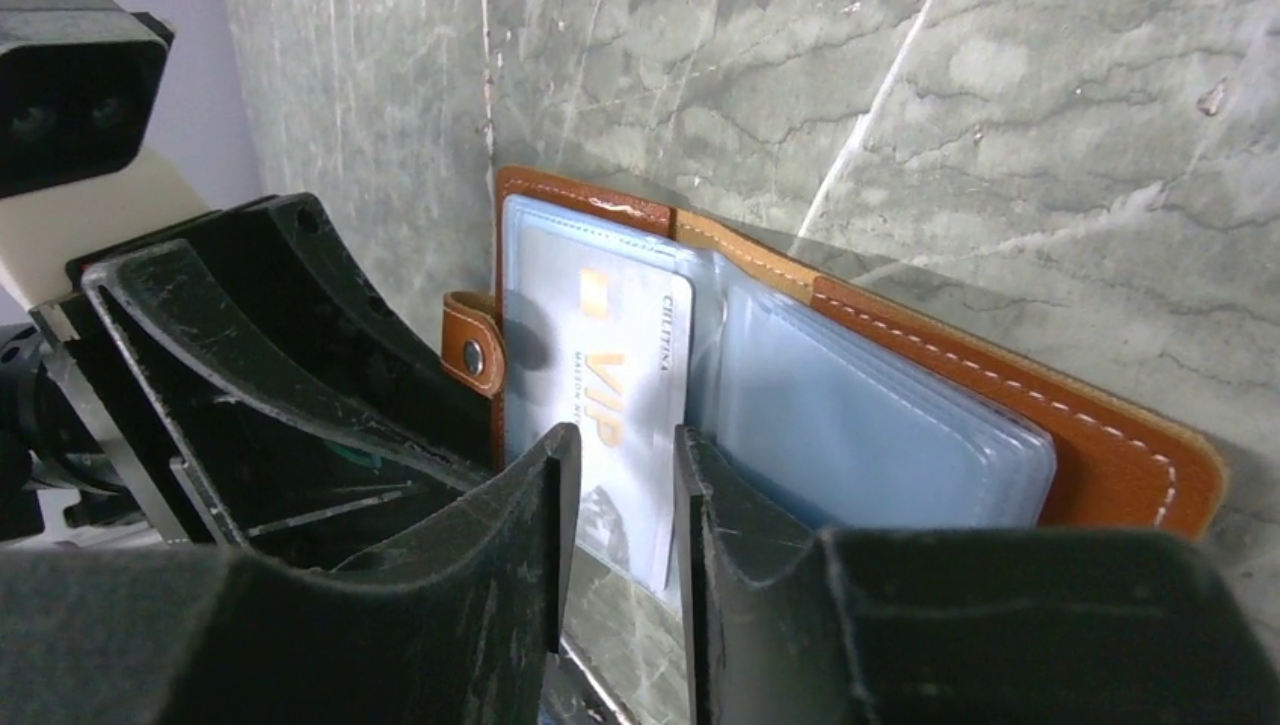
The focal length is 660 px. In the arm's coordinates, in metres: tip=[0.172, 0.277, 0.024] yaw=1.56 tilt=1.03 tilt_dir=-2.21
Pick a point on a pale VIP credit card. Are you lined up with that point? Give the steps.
Pale VIP credit card: pixel (598, 317)
Going straight down, the gripper lands at: (643, 436)
Gap right in the picture ≈ -0.013 m
Gap up in the picture ≈ 0.026 m
Picture right, in the arm's axes = (cos(yaw), sin(yaw)) = (cos(1.56), sin(1.56)) = (0.011, 1.000)
Picture up, in the arm's axes = (-sin(yaw), cos(yaw)) = (-1.000, 0.011)
Move = gap right · picture right + gap up · picture up = -0.013 · (0.011, 1.000) + 0.026 · (-1.000, 0.011) = (-0.026, -0.013) m
New position = tip + move = (0.172, 0.277) + (-0.026, -0.013) = (0.146, 0.264) m
Distance to move = √((-0.026)² + (-0.013)²) = 0.029 m
Lined up (within 0.02 m)? 0.029 ≥ 0.02, so no
